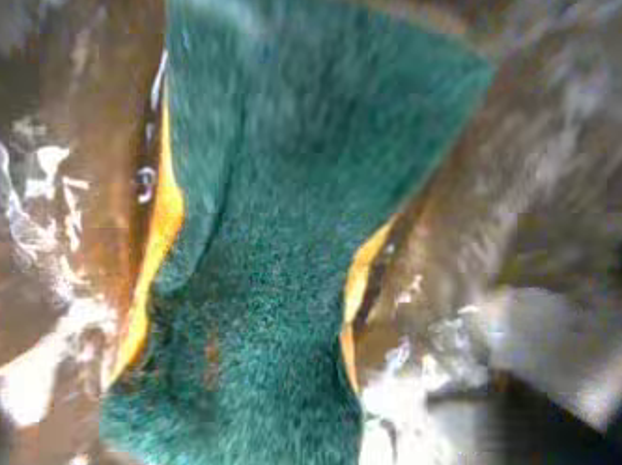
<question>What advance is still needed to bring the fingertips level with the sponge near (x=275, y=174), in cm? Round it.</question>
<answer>Roughly 3 cm.</answer>
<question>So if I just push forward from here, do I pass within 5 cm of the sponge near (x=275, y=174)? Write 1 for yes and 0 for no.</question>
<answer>1</answer>
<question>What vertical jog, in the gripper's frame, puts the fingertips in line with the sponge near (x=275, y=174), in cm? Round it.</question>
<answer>Up: 3 cm.</answer>
